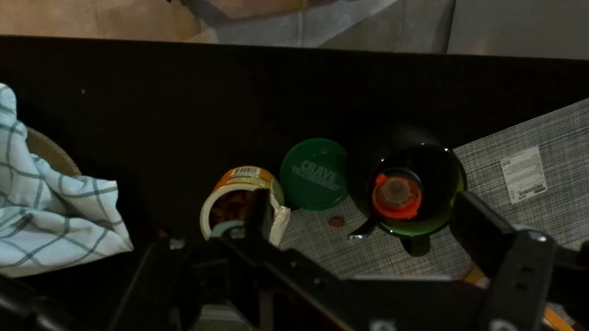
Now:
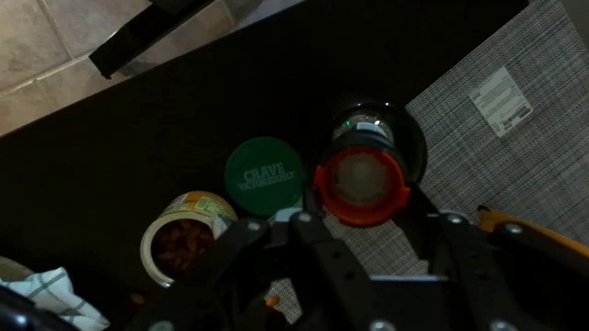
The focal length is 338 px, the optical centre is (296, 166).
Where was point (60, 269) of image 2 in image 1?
[114, 183]
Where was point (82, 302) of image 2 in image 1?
[120, 220]
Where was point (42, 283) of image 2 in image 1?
[95, 189]
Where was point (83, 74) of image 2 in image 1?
out of view
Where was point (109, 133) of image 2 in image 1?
[216, 83]
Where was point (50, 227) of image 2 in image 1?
[117, 139]
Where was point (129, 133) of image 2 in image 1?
[232, 91]
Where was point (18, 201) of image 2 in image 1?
[100, 103]
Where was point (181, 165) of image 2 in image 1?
[262, 139]
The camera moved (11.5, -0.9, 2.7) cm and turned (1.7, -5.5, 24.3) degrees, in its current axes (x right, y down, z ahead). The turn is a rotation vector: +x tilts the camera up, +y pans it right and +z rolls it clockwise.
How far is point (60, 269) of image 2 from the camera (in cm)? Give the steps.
Same point in image 1: (114, 183)
Lens distortion: small
Without the rotation = (114, 183) rotated by (-1.7, 5.5, -24.3) degrees = (176, 256)
Disparity in x = 176 − 60 = 116 px
Pixels from centre = 176 − 296 = -120 px
Depth = (focal length × move right − pixels from centre × move ahead) / disparity = (338 × 11.5 − (-120) × 2.7) / 116 = (3887 − (-324)) / 116 = 4211 / 116 = 36.3 cm
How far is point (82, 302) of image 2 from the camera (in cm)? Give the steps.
Same point in image 1: (120, 220)
Lens distortion: small
Without the rotation = (120, 220) rotated by (-1.7, 5.5, -24.3) degrees = (195, 287)
Disparity in x = 195 − 82 = 113 px
Pixels from centre = 195 − 296 = -101 px
Depth = (focal length × move right − pixels from centre × move ahead) / disparity = (338 × 11.5 − (-101) × 2.7) / 113 = (3887 − (-272.7)) / 113 = 4159.7 / 113 = 36.8 cm
